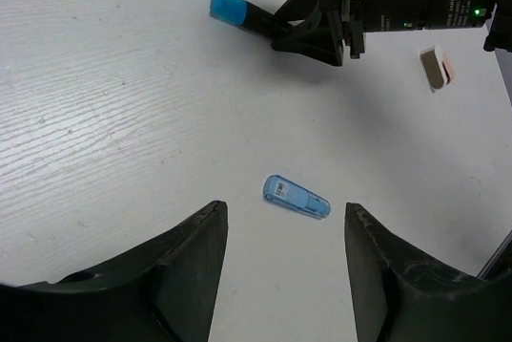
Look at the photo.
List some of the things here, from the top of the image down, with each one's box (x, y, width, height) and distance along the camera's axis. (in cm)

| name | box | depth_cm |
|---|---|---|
| white whiteboard eraser | [420, 46, 35, 45] | 56.9 |
| light blue eraser | [263, 175, 68, 44] | 38.0 |

